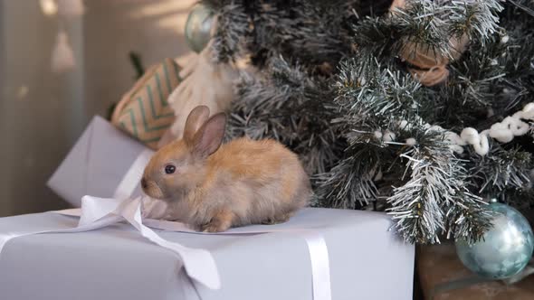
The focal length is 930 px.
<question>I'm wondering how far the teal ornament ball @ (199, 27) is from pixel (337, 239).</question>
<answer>0.498 m</answer>
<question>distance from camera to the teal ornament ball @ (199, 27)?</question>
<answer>1.368 m</answer>
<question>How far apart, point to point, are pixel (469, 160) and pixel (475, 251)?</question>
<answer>0.117 m</answer>
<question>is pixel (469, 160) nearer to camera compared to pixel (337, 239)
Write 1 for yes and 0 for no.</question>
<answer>0</answer>
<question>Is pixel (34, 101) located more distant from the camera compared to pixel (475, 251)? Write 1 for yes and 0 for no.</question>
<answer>1</answer>
